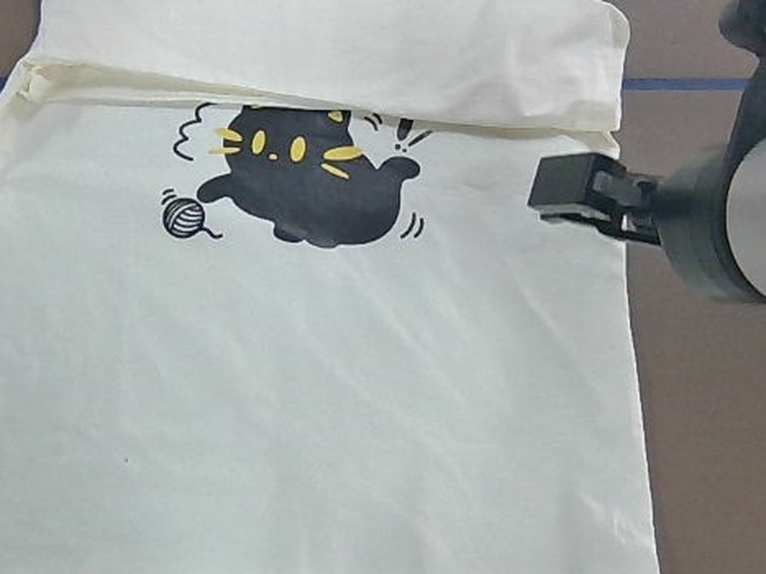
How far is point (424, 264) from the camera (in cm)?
84.3
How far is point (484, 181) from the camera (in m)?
0.864
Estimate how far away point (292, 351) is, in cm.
82.0
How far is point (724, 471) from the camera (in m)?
0.795
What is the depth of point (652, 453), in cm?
79.6
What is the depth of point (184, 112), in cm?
88.5
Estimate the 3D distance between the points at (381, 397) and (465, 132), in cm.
21.7
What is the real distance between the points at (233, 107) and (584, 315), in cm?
30.9
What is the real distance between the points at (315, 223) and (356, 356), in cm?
10.5
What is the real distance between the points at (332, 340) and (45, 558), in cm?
24.4
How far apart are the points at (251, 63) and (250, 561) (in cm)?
37.5
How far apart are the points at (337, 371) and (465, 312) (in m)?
0.102
